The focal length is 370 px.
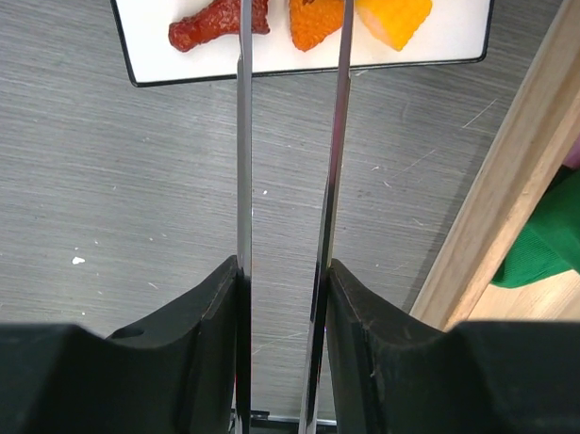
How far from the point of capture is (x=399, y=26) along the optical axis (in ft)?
0.63

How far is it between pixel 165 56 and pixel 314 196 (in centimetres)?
14.3

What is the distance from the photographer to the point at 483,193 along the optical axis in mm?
283

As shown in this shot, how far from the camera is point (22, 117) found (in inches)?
9.71

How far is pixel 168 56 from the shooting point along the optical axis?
21.3 centimetres

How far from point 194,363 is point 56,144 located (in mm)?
249

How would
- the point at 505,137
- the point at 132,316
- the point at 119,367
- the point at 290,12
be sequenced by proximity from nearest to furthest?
the point at 119,367
the point at 290,12
the point at 505,137
the point at 132,316

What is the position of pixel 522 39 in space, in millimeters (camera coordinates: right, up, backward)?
(153, 117, -242)

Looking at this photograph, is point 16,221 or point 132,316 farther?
point 132,316

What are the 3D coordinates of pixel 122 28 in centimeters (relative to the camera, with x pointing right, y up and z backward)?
(-9.3, 10.5, -20.4)

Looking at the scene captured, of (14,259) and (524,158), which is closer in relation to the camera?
(524,158)

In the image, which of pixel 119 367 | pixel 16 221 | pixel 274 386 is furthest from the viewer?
pixel 274 386

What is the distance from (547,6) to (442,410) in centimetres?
28.6

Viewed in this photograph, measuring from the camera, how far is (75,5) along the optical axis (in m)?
0.22

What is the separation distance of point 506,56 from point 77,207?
12.90 inches

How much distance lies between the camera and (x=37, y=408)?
0.03m

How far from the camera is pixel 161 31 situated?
0.21 meters

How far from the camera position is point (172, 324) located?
0.08 meters

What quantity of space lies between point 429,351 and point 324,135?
236mm

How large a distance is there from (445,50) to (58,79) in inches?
9.53

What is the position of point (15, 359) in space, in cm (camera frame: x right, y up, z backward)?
(-2.5, -1.3, -3.3)

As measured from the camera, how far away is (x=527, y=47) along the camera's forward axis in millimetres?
245

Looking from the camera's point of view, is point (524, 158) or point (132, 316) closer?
point (524, 158)
